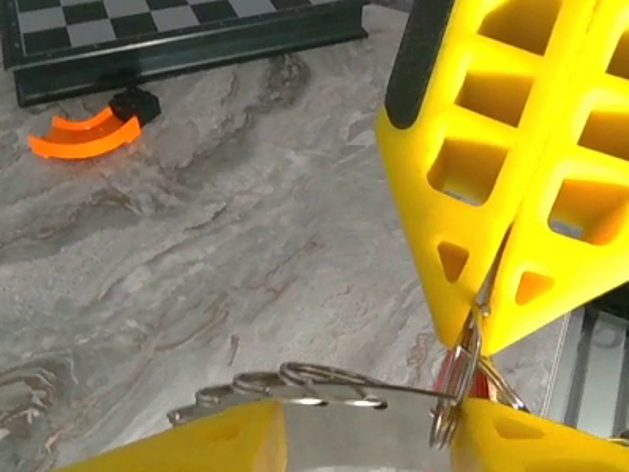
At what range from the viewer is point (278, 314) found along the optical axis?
1.408ft

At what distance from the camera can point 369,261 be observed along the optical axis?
46.0 centimetres

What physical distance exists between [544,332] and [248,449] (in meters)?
0.38

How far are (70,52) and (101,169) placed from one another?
0.13m

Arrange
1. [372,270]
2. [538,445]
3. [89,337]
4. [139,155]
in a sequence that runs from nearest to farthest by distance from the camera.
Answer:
[538,445], [89,337], [372,270], [139,155]

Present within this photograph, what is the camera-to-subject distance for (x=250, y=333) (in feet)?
1.38

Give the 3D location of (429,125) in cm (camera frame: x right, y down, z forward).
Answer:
(1.7, -1.7, 9.1)

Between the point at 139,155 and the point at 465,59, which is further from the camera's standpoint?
the point at 139,155

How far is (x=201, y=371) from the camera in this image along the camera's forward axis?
40.1 cm

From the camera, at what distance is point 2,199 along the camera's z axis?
499 mm

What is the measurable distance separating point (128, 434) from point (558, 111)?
1.146ft

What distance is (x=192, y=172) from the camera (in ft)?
1.71

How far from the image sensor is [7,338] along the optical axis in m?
0.42

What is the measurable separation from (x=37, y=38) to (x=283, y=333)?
379 millimetres

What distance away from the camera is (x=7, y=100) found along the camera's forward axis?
585 millimetres

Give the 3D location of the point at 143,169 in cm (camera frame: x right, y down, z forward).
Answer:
(-14.2, -5.6, 52.4)

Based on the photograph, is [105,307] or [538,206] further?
[105,307]

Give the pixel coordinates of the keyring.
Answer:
(350, 436)
